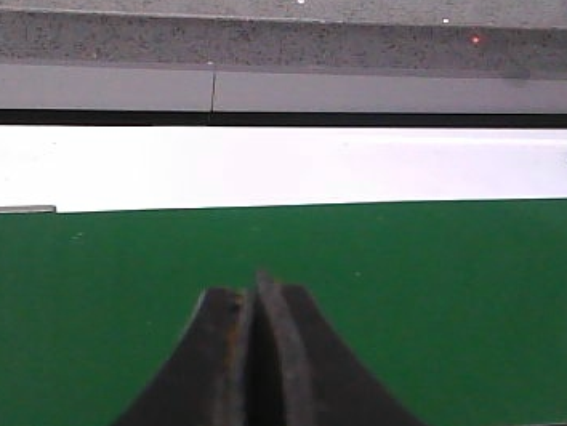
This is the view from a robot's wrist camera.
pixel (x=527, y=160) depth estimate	24.7in
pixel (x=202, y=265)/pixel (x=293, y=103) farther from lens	pixel (x=293, y=103)
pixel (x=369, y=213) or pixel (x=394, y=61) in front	pixel (x=369, y=213)
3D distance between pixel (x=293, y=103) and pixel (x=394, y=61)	3.4in
